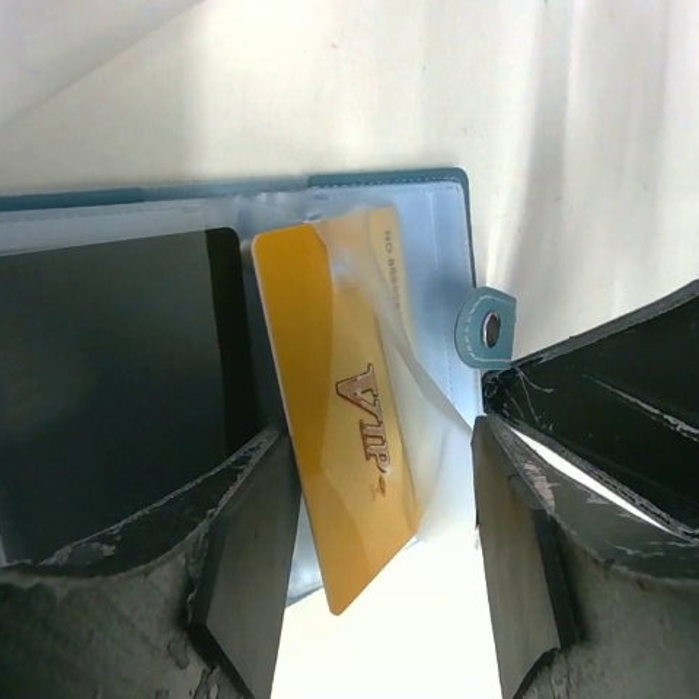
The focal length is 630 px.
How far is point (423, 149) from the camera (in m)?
0.177
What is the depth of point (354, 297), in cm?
14.5
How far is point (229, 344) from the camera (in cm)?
12.9
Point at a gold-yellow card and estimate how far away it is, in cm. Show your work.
Location: (334, 374)
Endpoints: (301, 226), (377, 572)
Span in pixels = sqrt((377 - 301)**2 + (572 - 226)**2) = 354 px
Real span ~ 8.3 cm
Depth = focal length * real span / span in pixels = 630 * 8.3 / 354 = 14.8 cm
